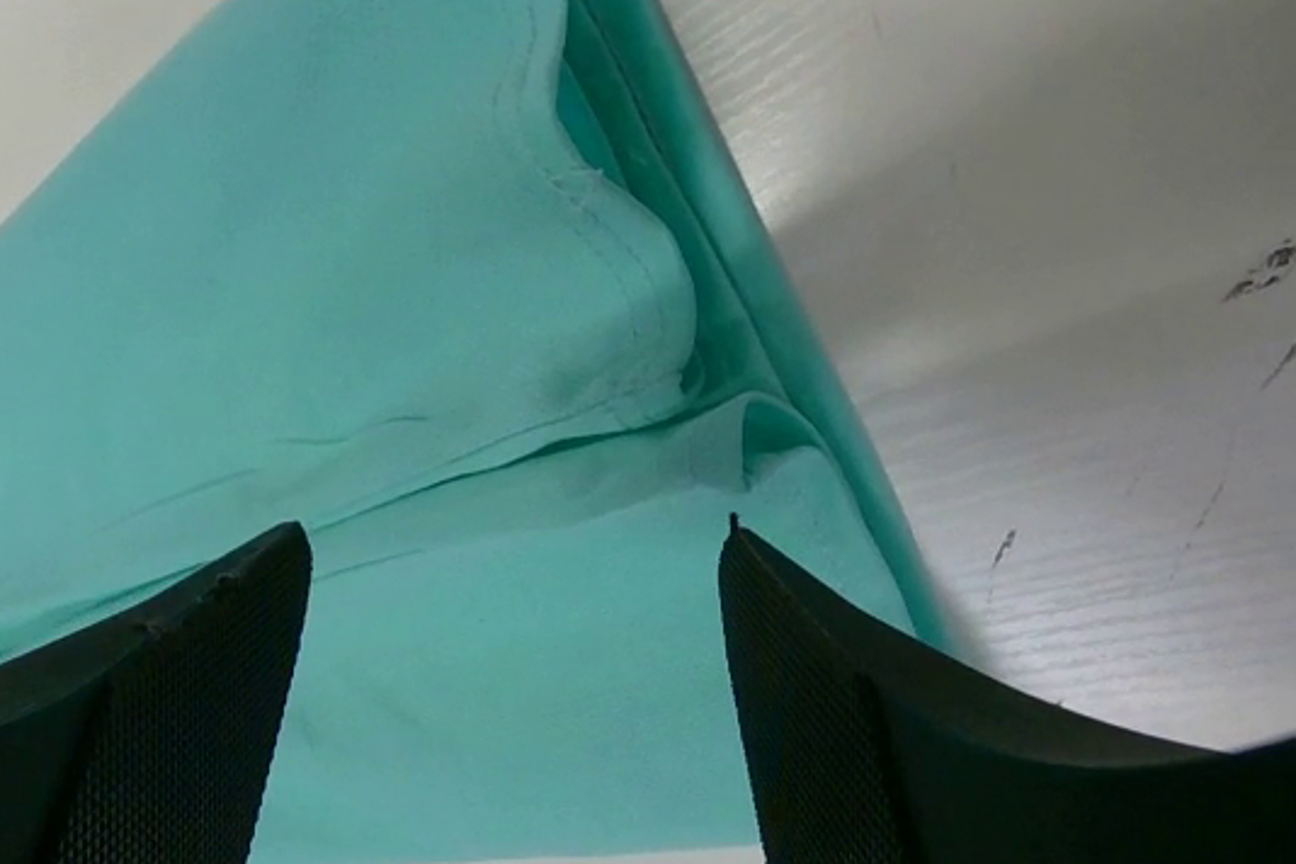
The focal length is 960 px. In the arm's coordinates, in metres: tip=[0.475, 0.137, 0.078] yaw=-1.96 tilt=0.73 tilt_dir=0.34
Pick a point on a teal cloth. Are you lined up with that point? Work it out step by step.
Teal cloth: pixel (336, 290)
Going straight down, the gripper lands at: (653, 448)
Gap right in the picture ≈ -0.077 m
Gap up in the picture ≈ 0.026 m
Picture right, in the arm's axes = (cos(yaw), sin(yaw)) = (cos(-1.96), sin(-1.96)) = (-0.379, -0.925)
Picture up, in the arm's axes = (-sin(yaw), cos(yaw)) = (0.925, -0.379)
Move = gap right × picture right + gap up × picture up = -0.077 × (-0.379, -0.925) + 0.026 × (0.925, -0.379) = (0.053, 0.061) m
New position = tip + move = (0.475, 0.137) + (0.053, 0.061) = (0.528, 0.198) m
Length of the move = √(0.053² + 0.061²) = 0.081 m
Lined up (within 0.02 m)? 0.081 ≥ 0.02, so no
